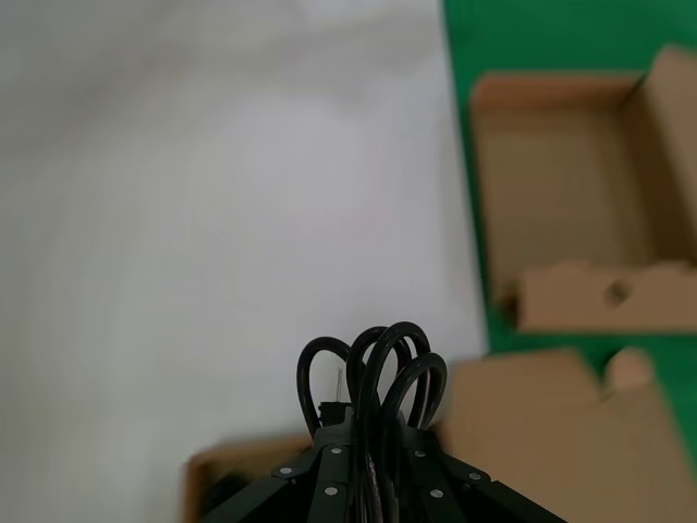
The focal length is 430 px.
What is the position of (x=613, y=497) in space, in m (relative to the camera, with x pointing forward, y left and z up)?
(0.348, -0.217, -0.192)

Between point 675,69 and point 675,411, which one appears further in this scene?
point 675,69

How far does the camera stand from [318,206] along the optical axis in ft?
1.407

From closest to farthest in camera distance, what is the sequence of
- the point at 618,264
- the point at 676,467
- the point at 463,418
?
the point at 463,418 < the point at 676,467 < the point at 618,264

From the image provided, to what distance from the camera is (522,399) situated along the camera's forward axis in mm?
340

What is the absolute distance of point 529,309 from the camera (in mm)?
350

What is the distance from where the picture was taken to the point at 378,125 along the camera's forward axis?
18.46 inches

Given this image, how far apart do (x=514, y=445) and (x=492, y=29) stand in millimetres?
479

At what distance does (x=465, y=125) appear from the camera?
47.4 cm

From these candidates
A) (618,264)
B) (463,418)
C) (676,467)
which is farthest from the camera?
(618,264)

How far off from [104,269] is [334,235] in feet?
0.716

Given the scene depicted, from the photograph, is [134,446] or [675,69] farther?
[675,69]

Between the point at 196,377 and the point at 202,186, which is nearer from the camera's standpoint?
the point at 196,377

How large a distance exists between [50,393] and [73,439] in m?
0.044

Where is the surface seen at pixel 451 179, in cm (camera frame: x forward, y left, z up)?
(44.9, -10.6, 8.9)

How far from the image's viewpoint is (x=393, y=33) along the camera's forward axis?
51.9 cm

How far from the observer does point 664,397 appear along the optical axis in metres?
0.393

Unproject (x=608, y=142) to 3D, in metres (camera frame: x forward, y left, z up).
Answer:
(0.479, -0.292, 0.138)

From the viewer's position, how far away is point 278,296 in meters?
0.393

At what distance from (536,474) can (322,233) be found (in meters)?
0.274

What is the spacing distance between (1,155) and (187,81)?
0.205 metres

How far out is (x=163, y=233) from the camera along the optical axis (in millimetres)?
411

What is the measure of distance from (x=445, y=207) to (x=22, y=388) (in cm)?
41.5
